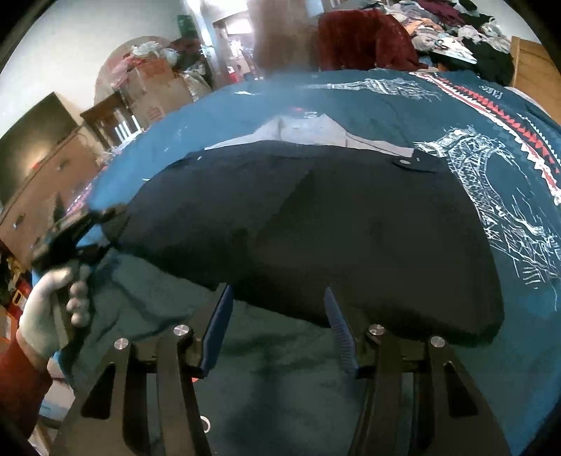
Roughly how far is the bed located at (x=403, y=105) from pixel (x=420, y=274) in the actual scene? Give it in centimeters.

about 45.8 cm

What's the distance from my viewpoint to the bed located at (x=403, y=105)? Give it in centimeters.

about 39.1 cm

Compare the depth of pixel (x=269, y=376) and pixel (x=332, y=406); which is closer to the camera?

pixel (x=332, y=406)

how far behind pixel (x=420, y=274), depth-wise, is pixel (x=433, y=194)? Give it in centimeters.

about 5.3 cm

